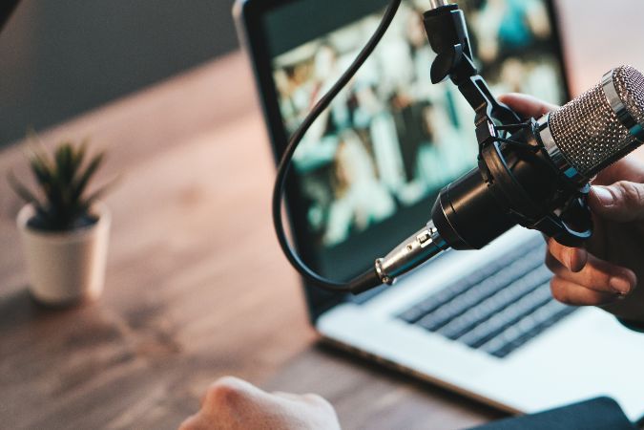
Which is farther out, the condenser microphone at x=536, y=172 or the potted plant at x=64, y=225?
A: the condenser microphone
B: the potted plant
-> B
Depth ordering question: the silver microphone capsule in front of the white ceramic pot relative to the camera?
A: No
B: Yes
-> B
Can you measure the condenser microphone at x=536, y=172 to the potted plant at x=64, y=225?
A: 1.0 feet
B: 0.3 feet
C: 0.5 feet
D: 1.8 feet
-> D
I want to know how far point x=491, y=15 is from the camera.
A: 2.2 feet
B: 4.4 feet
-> B
